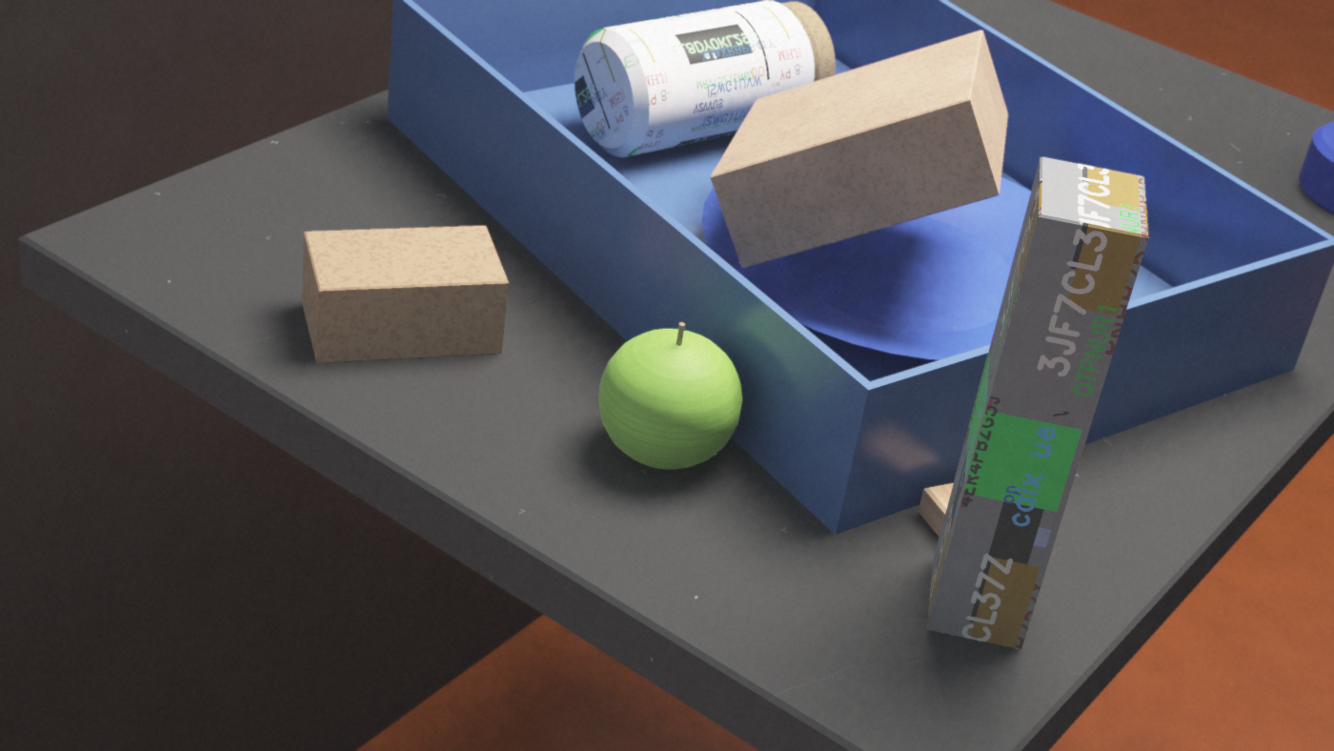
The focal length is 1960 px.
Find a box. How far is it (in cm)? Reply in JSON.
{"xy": [1037, 397], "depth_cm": 71.6}
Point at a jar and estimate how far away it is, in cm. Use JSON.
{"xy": [695, 72], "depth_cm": 104.6}
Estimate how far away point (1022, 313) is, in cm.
69.8
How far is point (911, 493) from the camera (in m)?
0.844
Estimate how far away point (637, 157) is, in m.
1.076
